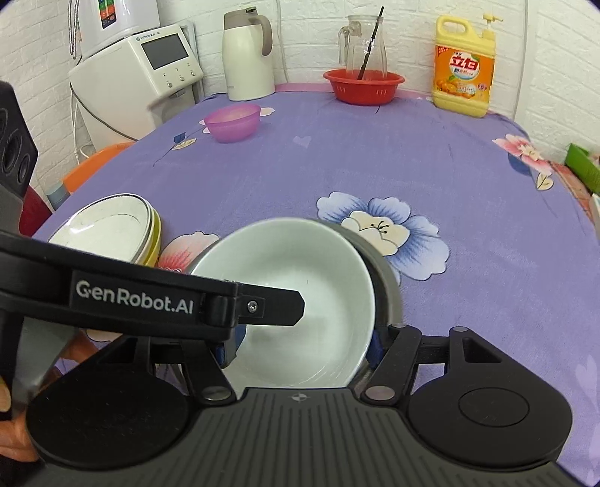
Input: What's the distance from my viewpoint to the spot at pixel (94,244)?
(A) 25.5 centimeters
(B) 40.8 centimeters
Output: (A) 25.5 centimeters
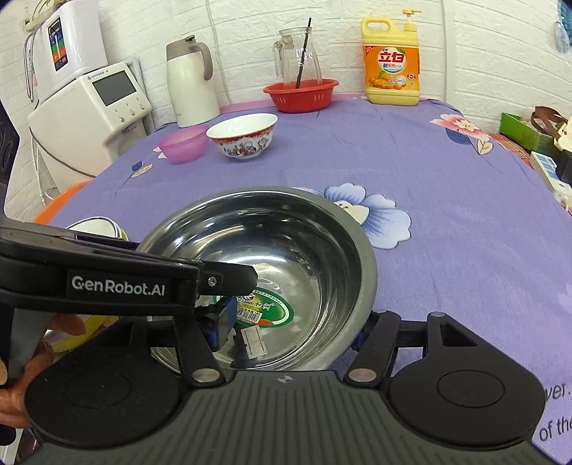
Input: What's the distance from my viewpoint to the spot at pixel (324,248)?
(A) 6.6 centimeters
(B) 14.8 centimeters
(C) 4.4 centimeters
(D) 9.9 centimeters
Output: (B) 14.8 centimeters
